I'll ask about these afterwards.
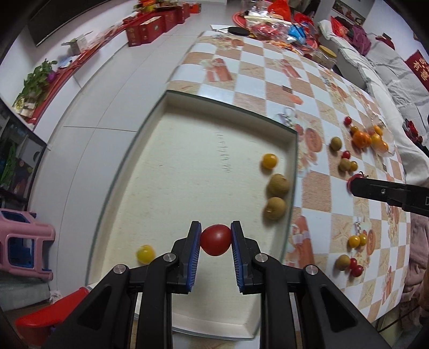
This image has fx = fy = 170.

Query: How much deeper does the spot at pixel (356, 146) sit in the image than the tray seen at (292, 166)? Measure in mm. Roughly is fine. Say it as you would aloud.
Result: sixty-six millimetres
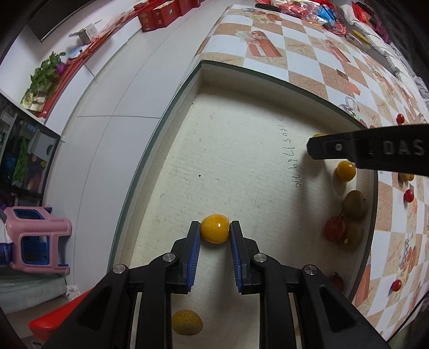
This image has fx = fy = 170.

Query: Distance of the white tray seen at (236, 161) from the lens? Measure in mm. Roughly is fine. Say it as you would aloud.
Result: one hundred forty-two millimetres
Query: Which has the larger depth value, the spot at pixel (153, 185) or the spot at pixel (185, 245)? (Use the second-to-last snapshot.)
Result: the spot at pixel (153, 185)
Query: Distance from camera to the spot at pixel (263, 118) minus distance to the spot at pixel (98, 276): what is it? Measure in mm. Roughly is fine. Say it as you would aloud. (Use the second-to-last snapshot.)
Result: seventy-two millimetres
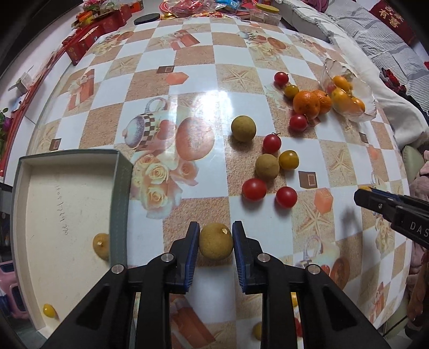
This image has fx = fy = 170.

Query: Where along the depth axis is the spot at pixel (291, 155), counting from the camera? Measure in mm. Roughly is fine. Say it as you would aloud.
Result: one hundred fifty-three millimetres
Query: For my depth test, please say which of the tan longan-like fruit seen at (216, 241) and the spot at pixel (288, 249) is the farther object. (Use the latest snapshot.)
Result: the spot at pixel (288, 249)
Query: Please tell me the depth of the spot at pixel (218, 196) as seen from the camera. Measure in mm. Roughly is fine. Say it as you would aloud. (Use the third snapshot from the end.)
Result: two hundred six millimetres
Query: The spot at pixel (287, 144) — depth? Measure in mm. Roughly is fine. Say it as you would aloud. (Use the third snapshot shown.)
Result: one hundred seventy-seven millimetres
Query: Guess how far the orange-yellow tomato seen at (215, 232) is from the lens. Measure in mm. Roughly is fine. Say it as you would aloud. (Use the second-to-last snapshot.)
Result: one hundred ten millimetres
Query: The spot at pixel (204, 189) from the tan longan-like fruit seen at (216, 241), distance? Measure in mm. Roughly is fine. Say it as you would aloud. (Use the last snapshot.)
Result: sixty-six millimetres
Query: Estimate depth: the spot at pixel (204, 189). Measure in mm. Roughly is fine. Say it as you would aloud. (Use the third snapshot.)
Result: one hundred fifty-eight millimetres
